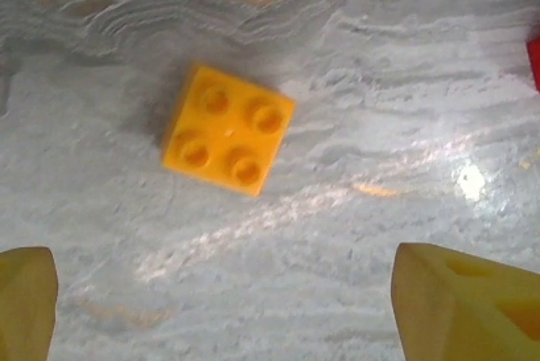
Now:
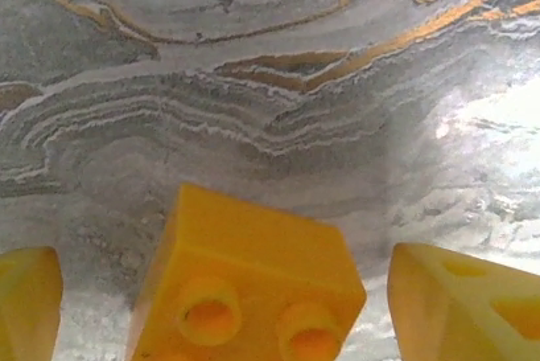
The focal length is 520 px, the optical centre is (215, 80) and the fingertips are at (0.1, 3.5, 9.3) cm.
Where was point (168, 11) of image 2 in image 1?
out of view
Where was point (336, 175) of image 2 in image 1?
[278, 57]
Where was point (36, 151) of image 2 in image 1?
[111, 37]
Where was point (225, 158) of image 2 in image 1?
[217, 44]
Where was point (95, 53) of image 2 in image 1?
out of view
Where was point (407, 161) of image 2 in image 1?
[316, 50]
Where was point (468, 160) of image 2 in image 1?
[348, 50]
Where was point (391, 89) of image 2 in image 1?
[306, 7]
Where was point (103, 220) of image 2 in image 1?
[146, 83]
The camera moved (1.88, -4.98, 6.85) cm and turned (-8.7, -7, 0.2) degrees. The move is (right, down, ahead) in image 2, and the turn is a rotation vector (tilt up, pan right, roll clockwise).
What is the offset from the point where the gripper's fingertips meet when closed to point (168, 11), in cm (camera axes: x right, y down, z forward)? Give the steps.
Same point in image 1: out of view, so can't triangulate
Depth by eye ~ 8.4 cm
Right of the camera = (x - centre x) * depth / focal length = (168 - 215) * 8.4 / 520 = -0.8 cm
Down from the camera = (y - centre y) * depth / focal length = (11 - 80) * 8.4 / 520 = -1.1 cm
Offset = (right, down, depth) - fingertips = (-0.8, -1.1, 8.4) - (0.1, 3.5, 9.3) = (-0.9, -4.6, -0.9) cm
Between the fingers? no
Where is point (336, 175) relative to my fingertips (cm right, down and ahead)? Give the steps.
Same point in image 1: (278, 57)
Lens distortion: small
Without the rotation = (278, 57) rotated by (8.7, 7, -0.2) degrees = (345, -25)
Shift in y = -25 - 175 = -200 px
Pixels from centre = -25 - 80 = -105 px
Depth = (focal length * move down - pixels from centre * move ahead) / shift = (520 * (-4.98) - (-105) * 6.85) / (-200) = (-2589.6 - (-719.25)) / (-200) = -1870.35 / (-200) = 9.4 cm
Right of the camera = (x - centre x) * depth / focal length = (336 - 215) * 9.4 / 520 = 2.2 cm
Down from the camera = (y - centre y) * depth / focal length = (175 - 80) * 9.4 / 520 = 1.7 cm
Offset = (right, down, depth) - fingertips = (2.2, 1.7, 9.4) - (0.1, 3.5, 9.3) = (2.1, -1.8, 0.1) cm
Between the fingers? maybe
